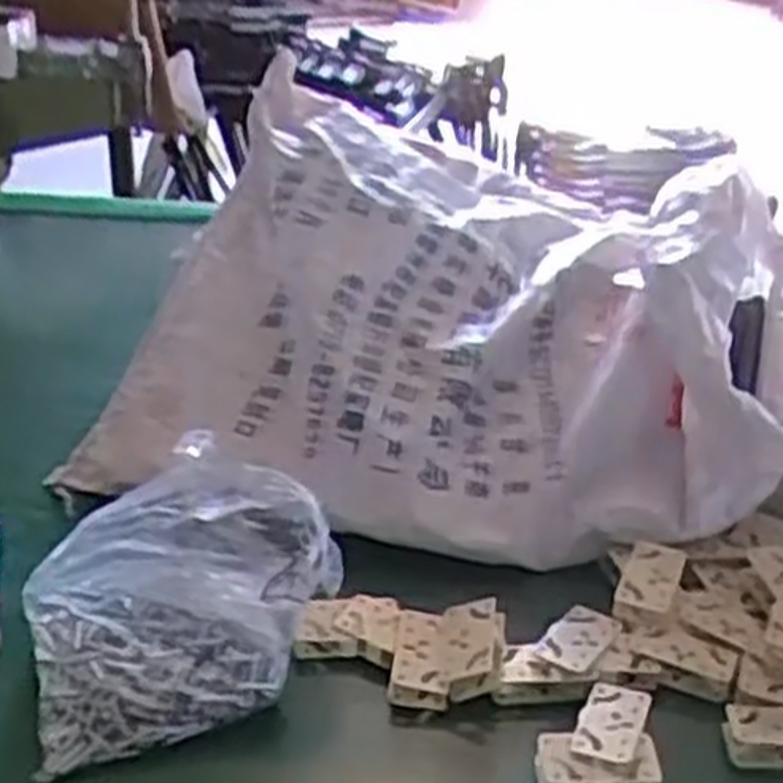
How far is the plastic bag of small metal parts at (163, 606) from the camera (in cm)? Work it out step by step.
Edge pixels: (33, 780), (333, 538)
Actual size ≈ 27.3 cm
Size in the image = √((333 − 33)² + (780 − 538)²) = 385 px
Focal length ≈ 1210 px
Distance from the camera = focal length × actual size ÷ size in the image = 1210 × 27.3 ÷ 385 = 85.8 cm
